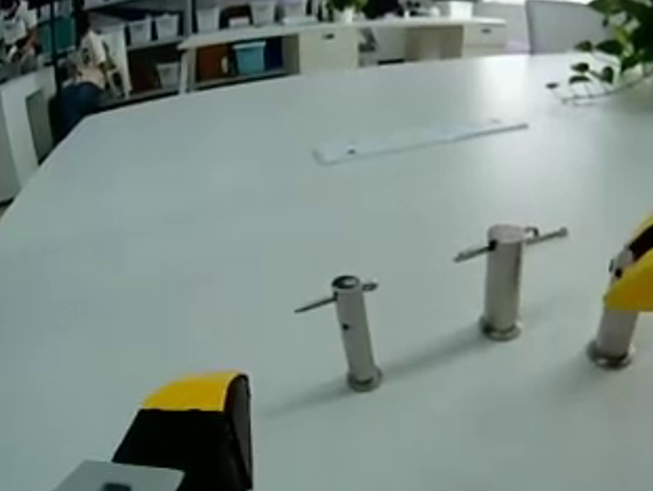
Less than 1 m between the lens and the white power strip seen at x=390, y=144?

yep

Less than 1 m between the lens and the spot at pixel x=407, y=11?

nope

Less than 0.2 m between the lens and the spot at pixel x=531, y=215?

nope

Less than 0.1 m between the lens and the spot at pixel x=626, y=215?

nope

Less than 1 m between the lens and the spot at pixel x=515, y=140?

yep

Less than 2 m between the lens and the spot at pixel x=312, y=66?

nope

